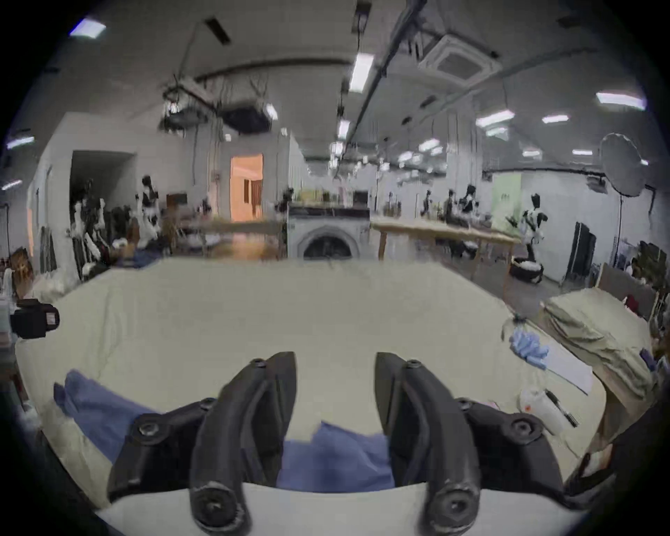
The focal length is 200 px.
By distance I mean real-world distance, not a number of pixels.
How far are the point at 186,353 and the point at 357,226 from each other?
1245 millimetres

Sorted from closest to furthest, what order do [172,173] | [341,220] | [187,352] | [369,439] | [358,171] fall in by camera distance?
[369,439]
[187,352]
[341,220]
[172,173]
[358,171]

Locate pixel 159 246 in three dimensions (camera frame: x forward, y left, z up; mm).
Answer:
(2617, 3110, 391)

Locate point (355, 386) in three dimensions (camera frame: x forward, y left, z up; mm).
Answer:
(305, -36, -207)

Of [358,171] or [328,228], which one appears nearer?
[328,228]

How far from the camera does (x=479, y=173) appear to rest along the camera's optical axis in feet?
16.370

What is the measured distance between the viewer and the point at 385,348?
40.2 cm

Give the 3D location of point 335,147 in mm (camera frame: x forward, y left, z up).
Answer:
(7153, -26, 4908)

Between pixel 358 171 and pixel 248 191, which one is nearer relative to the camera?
pixel 248 191

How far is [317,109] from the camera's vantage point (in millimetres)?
6279

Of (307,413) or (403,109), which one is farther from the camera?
(403,109)

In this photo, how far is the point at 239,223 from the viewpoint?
4.604 feet

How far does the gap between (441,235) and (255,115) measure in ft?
17.801

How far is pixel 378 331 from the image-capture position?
461 mm

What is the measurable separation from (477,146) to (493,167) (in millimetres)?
1191

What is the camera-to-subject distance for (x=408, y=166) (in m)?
7.227

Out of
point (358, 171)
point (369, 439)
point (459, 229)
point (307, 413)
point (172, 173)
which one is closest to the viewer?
point (369, 439)

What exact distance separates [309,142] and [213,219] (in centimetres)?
708.2

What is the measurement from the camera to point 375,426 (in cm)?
22.9

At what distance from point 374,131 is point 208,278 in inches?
352.06

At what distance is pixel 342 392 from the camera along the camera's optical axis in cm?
29.2

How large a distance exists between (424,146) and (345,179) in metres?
3.684

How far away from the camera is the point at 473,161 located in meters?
4.855
